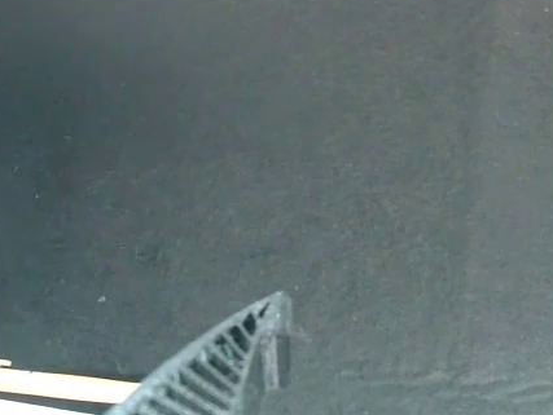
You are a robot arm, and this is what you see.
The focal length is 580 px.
Q: How far is the spot at pixel column 336, row 69 from me, looking through this camera, in centimeters?
A: 34.0 cm.
Q: What's the z-distance of the spot at pixel column 262, row 67 from the camera, in centimeters?
A: 34.1 cm.
Q: Give an estimate of the distance between the spot at pixel column 421, row 25 and the spot at pixel column 144, row 23. In centimeters, please.
A: 16.1 cm.
